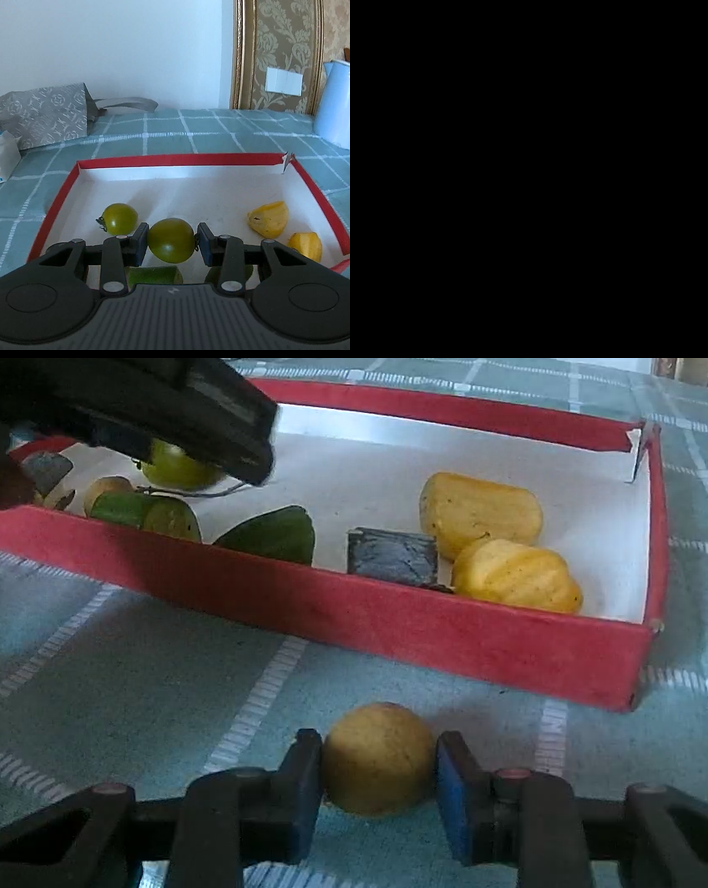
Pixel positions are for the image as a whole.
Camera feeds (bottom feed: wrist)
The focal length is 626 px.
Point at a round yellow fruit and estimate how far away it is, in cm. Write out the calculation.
Location: (378, 770)
Edges: (373, 817), (383, 702)
Size in the image = √((383 − 373)² + (817 − 702)²) = 115 px
Actual size ≈ 2.6 cm
Distance = focal length × actual size ÷ size in the image = 626 × 2.6 ÷ 115 = 14.2 cm
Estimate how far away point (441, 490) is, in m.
0.259
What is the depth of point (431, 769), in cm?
13.5
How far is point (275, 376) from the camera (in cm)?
51.4
